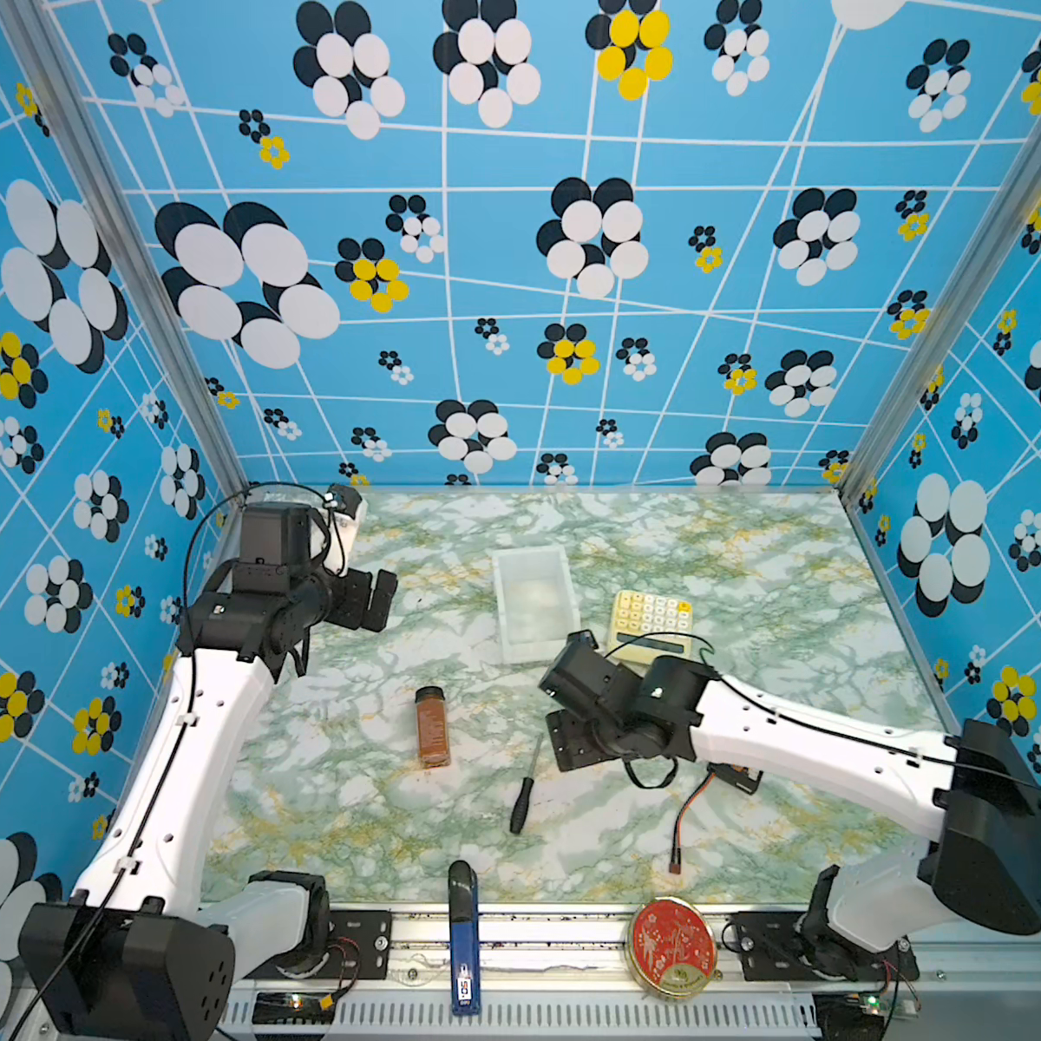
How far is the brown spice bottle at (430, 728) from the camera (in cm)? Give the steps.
Edge pixels: (430, 685), (430, 771)
Real size: about 11.7 cm
Apparent size = 771 - 685 = 86 px
Focal length: about 640 px
Depth = focal length * real size / apparent size = 640 * 11.7 / 86 = 87.1 cm
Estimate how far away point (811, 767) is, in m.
0.489
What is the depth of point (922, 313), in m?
0.980
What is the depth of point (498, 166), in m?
0.833
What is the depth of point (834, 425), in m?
1.142
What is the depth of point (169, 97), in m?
0.776
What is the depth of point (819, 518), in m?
1.174
